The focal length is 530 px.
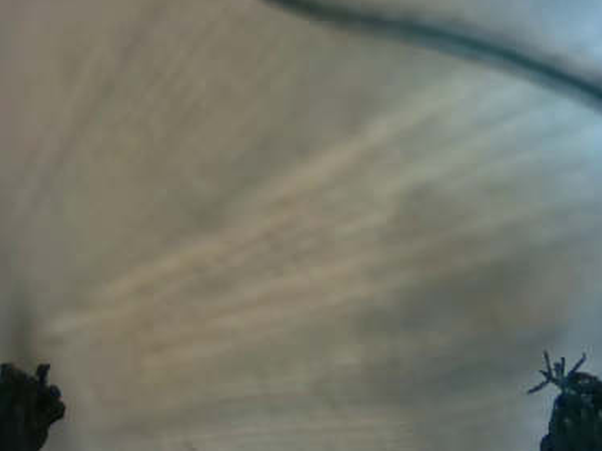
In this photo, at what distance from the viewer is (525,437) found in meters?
0.16

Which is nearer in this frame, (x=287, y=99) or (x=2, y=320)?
(x=287, y=99)

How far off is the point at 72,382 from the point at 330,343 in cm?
22.3

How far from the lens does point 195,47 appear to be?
0.722ft

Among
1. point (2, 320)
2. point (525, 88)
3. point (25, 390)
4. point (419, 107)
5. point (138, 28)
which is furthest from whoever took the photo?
point (2, 320)

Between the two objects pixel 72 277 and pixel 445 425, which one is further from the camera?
pixel 72 277

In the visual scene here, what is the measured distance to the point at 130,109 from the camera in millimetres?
256

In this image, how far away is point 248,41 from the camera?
20.0 centimetres

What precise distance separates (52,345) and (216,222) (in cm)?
19.6

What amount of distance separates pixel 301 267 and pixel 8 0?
26.6 centimetres

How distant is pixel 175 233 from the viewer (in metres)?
0.25

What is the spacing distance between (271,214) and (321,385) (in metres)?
0.07

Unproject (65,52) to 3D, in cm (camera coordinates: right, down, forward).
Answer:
(-13.0, -9.6, 28.6)

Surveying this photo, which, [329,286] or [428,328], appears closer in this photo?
[428,328]

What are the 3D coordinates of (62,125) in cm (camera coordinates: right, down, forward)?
(-13.8, -5.8, 30.1)

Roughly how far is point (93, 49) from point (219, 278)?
13.9 centimetres

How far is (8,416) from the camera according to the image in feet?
0.28

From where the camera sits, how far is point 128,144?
0.26m

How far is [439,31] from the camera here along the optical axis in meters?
0.15

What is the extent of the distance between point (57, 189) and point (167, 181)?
0.358ft

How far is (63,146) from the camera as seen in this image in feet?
0.99

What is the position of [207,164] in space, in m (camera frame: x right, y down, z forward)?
(-0.040, -0.027, 0.227)

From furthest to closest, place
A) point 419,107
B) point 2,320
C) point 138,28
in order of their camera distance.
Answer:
point 2,320 → point 138,28 → point 419,107
